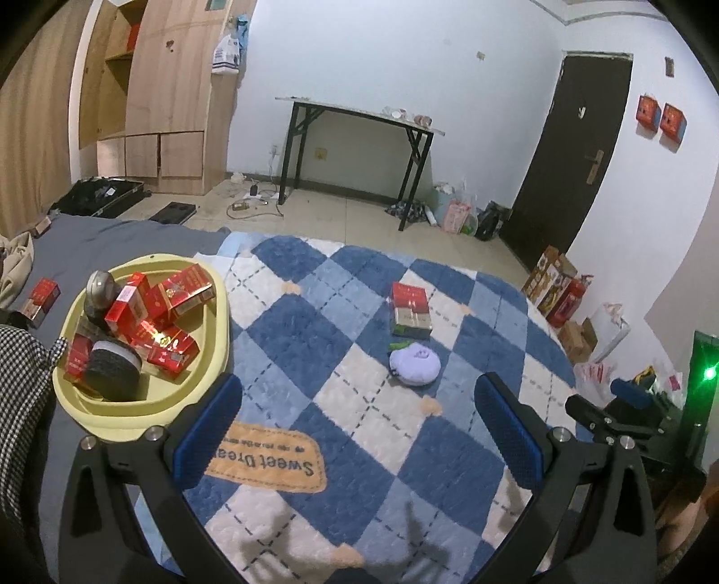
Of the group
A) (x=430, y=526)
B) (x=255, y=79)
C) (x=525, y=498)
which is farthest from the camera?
(x=255, y=79)

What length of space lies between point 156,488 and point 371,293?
40.9 centimetres

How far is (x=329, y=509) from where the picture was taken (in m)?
0.208

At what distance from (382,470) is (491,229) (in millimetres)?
2241

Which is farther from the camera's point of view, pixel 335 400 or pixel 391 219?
pixel 391 219

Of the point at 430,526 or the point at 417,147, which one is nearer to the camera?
the point at 430,526

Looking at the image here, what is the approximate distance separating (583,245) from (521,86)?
4.522 feet

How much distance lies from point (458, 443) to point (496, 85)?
2.367 metres

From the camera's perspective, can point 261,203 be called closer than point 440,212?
Yes

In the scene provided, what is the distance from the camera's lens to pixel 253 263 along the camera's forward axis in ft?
1.419

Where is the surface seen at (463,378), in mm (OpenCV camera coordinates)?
(148, 113, 353)

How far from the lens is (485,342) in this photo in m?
0.407

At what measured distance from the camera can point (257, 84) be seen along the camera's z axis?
1.490m

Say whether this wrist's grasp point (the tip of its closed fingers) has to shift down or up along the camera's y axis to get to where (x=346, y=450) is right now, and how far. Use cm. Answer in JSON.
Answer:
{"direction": "down", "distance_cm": 12.6}

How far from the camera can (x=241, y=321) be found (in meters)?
0.350

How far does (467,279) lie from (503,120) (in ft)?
6.625

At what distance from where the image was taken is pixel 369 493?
22.7cm

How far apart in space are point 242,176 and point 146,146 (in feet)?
2.698

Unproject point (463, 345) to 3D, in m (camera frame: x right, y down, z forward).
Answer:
(0.164, 0.073, 0.398)

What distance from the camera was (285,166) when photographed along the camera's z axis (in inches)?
61.42

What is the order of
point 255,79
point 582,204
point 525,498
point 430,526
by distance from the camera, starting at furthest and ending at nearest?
point 255,79
point 582,204
point 525,498
point 430,526

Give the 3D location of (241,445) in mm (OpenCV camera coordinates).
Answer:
(-117, 152, 237)

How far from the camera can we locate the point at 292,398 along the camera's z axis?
0.292m

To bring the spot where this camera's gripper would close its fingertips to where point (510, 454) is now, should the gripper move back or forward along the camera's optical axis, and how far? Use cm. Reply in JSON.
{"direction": "back", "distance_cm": 5.9}

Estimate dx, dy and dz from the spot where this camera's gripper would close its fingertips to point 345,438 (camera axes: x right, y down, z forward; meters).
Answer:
(-0.011, 0.116, 0.140)

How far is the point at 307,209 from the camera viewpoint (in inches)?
68.53

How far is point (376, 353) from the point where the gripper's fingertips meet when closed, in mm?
234
